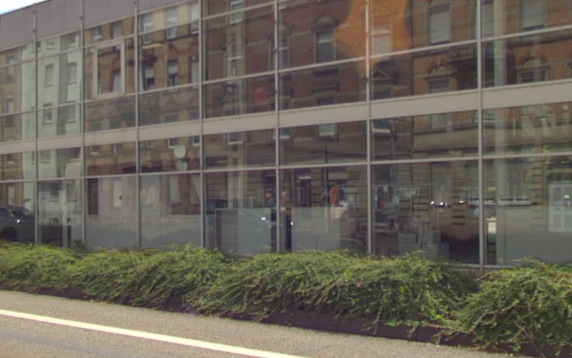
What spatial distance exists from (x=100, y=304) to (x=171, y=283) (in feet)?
4.26

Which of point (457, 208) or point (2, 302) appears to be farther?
point (457, 208)

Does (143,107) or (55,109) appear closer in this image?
(143,107)

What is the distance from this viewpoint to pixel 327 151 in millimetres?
20777

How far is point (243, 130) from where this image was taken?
52.3 feet

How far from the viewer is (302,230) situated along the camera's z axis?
15.5 metres

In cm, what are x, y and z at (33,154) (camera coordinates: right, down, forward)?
(-727, -69, 2041)

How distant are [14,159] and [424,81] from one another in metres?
14.3

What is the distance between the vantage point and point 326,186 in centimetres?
3371

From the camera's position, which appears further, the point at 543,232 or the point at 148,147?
the point at 148,147

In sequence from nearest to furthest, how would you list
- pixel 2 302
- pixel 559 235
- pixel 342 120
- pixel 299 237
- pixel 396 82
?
pixel 2 302 < pixel 559 235 < pixel 342 120 < pixel 299 237 < pixel 396 82

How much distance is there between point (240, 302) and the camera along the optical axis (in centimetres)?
963

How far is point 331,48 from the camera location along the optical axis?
21432 mm

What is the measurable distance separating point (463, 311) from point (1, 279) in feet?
28.1

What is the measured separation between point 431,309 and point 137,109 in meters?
11.5

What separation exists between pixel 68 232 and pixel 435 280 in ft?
49.8

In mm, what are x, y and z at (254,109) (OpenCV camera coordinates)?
(-698, -1447, 15741)

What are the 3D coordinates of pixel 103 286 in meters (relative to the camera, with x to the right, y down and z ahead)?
(-2.89, 1.64, 11.20)

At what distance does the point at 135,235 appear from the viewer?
1845 centimetres

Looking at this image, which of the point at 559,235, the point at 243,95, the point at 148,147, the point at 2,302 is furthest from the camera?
the point at 148,147

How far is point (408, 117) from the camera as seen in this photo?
45.1 ft

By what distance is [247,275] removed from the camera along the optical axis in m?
9.89

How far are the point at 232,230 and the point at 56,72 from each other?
7619 millimetres
